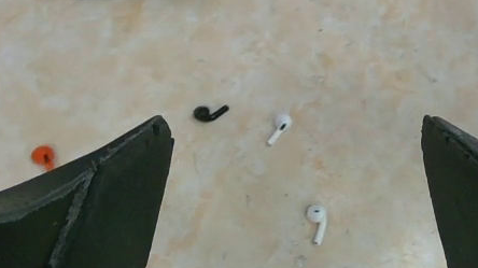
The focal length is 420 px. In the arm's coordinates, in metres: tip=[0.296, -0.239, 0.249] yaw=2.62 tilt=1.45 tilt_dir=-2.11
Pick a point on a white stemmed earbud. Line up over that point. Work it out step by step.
White stemmed earbud: pixel (317, 213)
Where the gripper would land: (264, 250)
Gap right in the image ≈ 0.043 m
Gap up in the image ≈ 0.031 m
Image right, in the arm's axes = (cos(yaw), sin(yaw)) = (cos(2.62), sin(2.62)) = (-0.867, 0.498)
Image up, in the arm's axes = (-sin(yaw), cos(yaw)) = (-0.498, -0.867)
Move = gap right * image right + gap up * image up = 0.043 * (-0.867, 0.498) + 0.031 * (-0.498, -0.867) = (-0.053, -0.005) m
Target = tip + move = (0.296, -0.239) + (-0.053, -0.005) = (0.243, -0.244) m
Distance to move = sqrt((-0.053)^2 + (-0.005)^2) = 0.053 m
Lined up to begin with (within 0.02 m)? 0.053 >= 0.02, so no
